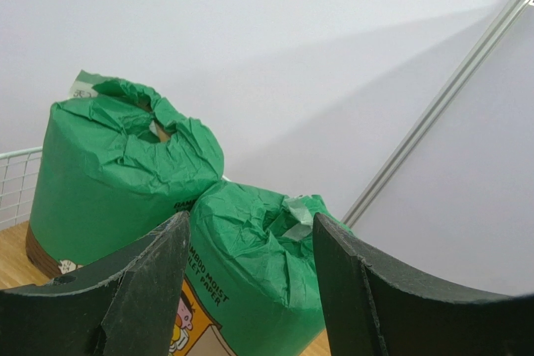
Query: Should the end effector go left or right so it's aligned with the green roll located at x=121, y=178?
Result: left
Query: How far is the green roll located at x=121, y=178 in front of your fingers, counting only the gripper's forward direction (inches)? Leave out the unit.
Result: 1.1
